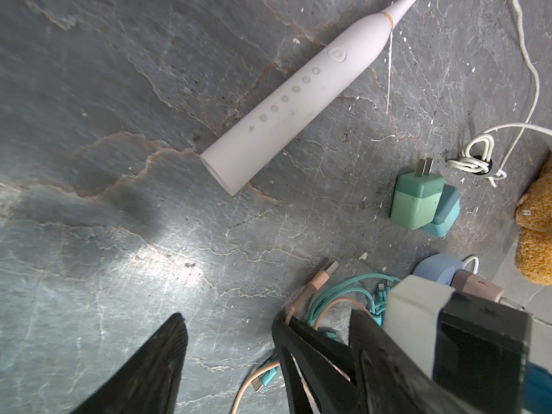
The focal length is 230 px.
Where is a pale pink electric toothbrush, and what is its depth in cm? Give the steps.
Pixel: (296, 104)
Opposite edges: (298, 70), (328, 104)
Size in the image = sqrt((328 - 298)**2 + (104 - 70)**2) = 45 px
True size ~ 2.3 cm
Depth = focal length * true size / size in the image = 230 * 2.3 / 45 = 11.8 cm
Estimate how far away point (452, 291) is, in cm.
10.0
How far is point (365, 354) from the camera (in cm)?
8.0
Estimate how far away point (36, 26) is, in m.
0.080
